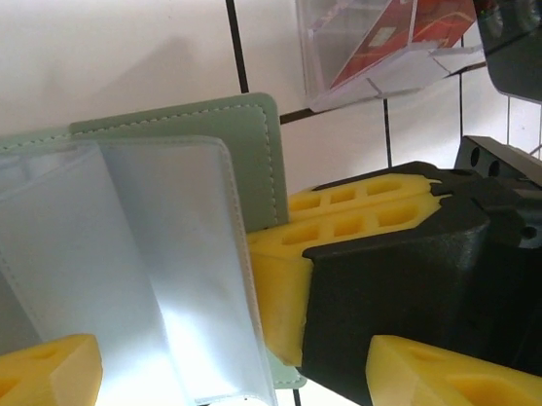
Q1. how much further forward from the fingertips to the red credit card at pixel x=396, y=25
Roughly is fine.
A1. 4 inches.

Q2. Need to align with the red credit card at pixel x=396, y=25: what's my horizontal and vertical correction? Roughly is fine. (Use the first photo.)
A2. Right: 2 inches, then up: 3 inches.

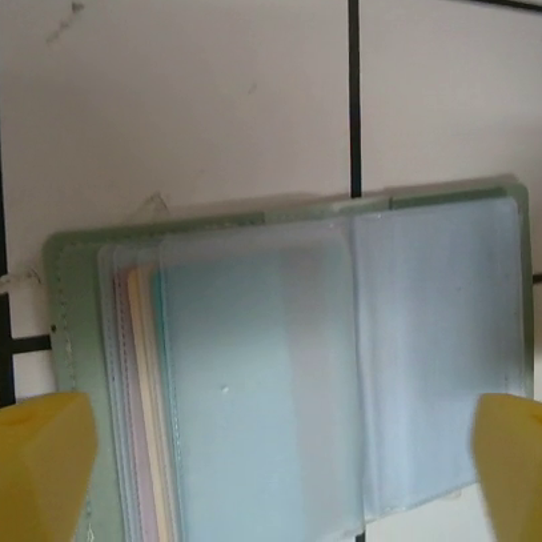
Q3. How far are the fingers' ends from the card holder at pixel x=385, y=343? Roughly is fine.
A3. 3 inches.

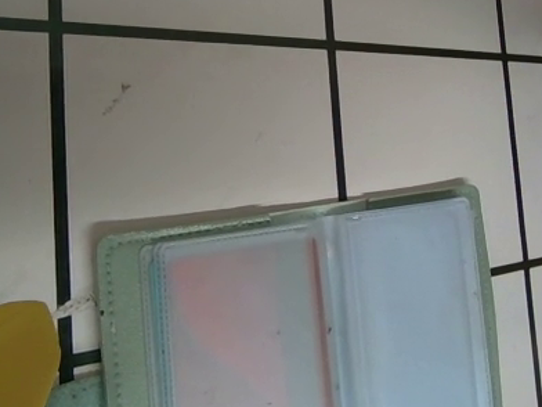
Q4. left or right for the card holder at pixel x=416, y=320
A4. Right.

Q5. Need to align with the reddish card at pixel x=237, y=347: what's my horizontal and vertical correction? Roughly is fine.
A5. Left: 1 inch, then down: 3 inches.

